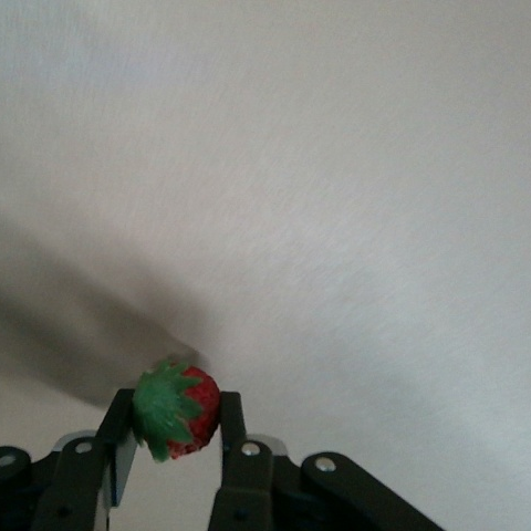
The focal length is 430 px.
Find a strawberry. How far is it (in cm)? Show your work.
Location: (177, 397)
Edges: (176, 363), (176, 458)
Span in the image = 458 - 363 = 95 px
Physical span ≈ 3.0 cm
Depth = focal length * physical span / span in the image = 430 * 3.0 / 95 = 13.6 cm
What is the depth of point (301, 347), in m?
0.17
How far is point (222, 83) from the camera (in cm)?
14.1
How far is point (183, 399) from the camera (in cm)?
13.8
